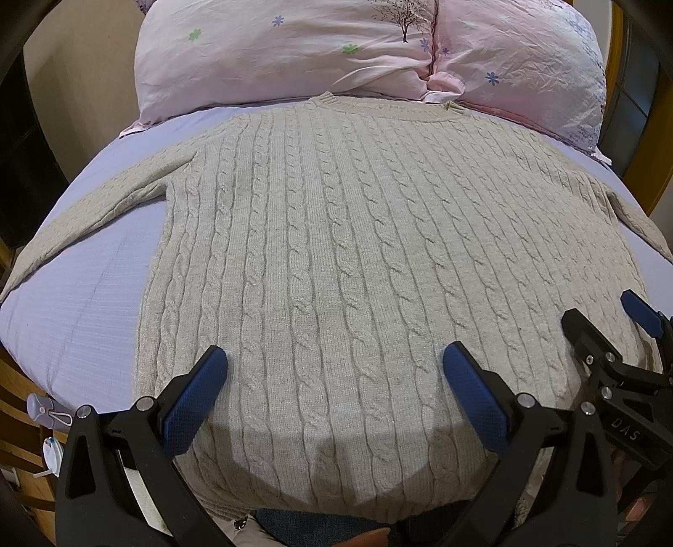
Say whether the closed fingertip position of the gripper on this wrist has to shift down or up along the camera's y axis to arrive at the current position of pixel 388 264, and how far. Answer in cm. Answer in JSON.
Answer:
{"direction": "up", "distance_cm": 4.2}

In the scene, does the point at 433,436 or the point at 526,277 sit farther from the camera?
the point at 526,277

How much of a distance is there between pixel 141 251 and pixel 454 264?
0.210m

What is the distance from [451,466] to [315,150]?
0.789ft

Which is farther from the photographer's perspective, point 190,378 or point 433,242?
point 433,242

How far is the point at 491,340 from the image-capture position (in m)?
0.109

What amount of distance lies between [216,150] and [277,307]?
17.5 centimetres

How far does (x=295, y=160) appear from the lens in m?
0.198

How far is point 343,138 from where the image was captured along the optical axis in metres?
0.222

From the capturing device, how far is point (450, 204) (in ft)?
0.543

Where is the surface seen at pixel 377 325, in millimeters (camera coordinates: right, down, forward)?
(20, 22, 117)

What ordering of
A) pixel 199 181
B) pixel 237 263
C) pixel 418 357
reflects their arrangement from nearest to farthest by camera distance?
1. pixel 418 357
2. pixel 237 263
3. pixel 199 181

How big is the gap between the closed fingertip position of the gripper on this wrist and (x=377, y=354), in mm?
28

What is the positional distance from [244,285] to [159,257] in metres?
0.071

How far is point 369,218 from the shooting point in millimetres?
157

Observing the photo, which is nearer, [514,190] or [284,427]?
[284,427]

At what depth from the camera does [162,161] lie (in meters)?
0.190

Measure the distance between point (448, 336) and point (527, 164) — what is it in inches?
9.82

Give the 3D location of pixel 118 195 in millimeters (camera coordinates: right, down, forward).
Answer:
(-206, -79, 173)

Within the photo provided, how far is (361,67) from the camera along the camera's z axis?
0.943 feet

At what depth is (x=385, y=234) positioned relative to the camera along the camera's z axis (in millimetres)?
149

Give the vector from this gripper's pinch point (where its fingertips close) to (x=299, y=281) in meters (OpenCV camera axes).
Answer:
(-0.017, -0.033, 0.001)

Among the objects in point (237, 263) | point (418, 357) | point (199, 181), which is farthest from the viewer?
point (199, 181)

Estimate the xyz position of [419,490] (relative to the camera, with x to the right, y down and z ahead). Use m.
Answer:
(0.035, 0.088, 0.076)

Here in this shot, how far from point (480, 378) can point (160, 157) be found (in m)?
0.300

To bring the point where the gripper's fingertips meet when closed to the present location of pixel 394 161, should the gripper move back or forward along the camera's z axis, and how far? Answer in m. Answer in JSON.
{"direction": "forward", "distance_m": 0.067}

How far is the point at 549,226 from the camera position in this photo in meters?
0.157
